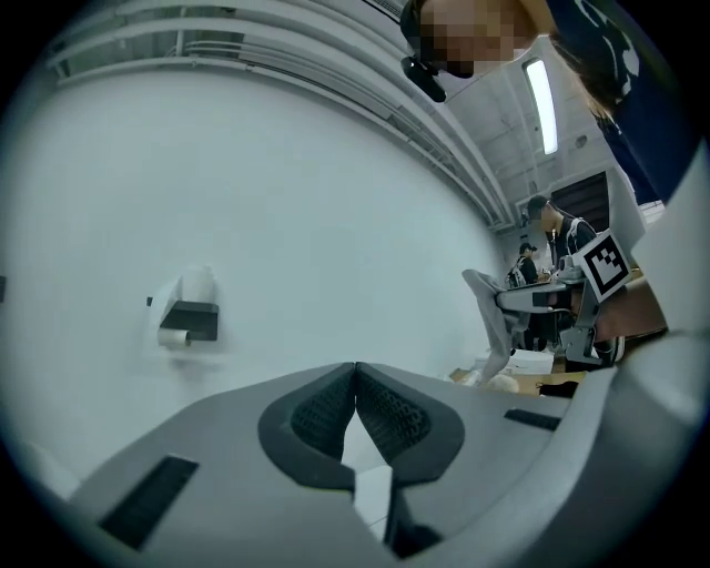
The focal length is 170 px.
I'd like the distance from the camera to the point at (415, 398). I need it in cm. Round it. Roughly 6 centimetres from the viewpoint.
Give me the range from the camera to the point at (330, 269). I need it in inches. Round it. Approximately 26 inches.
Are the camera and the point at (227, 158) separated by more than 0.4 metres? yes
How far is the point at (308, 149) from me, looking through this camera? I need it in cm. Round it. Roughly 75 centimetres from the viewpoint.
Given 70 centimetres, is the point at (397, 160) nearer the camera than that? no
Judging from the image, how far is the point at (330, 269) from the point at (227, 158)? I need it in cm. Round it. About 66 centimetres apart.
